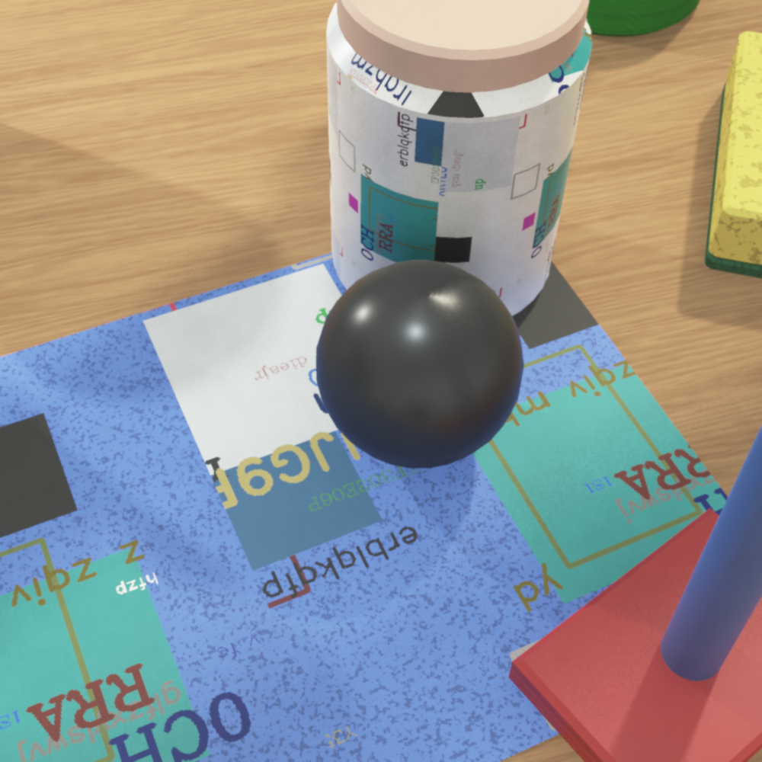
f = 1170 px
- quick check: the ball at (419, 363) or the surface at (592, 17) closer to cam? Answer in a sentence.
- It looks like the ball at (419, 363) is nearer.
- Distance of the surface at (414, 635) from the lens in inches? Tell me briefly.
- About 14.0 in from the camera.
- does the surface at (225, 138) sit further than 13 in away from the lens
Answer yes or no.
- Yes.
- Roughly how far is the ball at (419, 363) from the surface at (414, 635) in the actual scene in inches? Tell me briefly.
- Around 3.3 in.
- Which of the surface at (296, 49) or the surface at (454, 75) is the shorter distance from the camera? Answer in a sentence.
- It's the surface at (454, 75).
- Tell me the distance between the surface at (469, 585) and the surface at (576, 642). Answer in inches. Tell me briefly.
- approx 1.6 in
